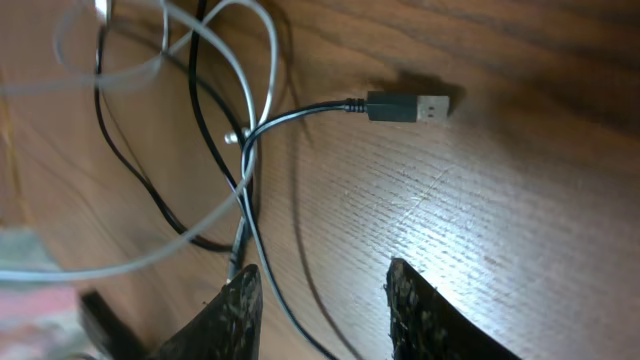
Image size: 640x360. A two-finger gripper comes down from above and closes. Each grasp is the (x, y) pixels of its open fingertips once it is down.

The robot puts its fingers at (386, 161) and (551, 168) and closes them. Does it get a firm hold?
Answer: No

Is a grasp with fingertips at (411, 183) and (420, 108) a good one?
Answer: No

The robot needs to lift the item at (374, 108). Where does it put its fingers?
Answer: [[394, 144], [401, 67]]

